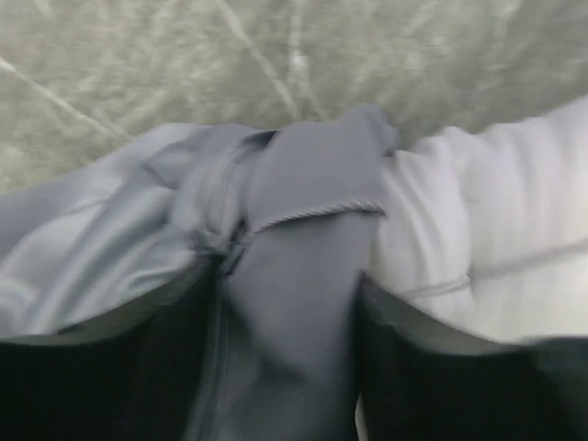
1. What depth would a depth sensor at the camera report for the grey pillowcase at (111, 239) (inches)?
6.4
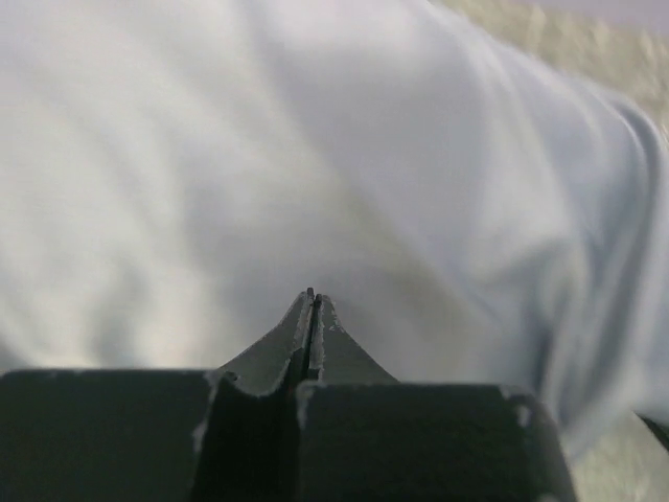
2. What depth would a depth sensor at the camera report for point (416, 476) (inches)?
1.1
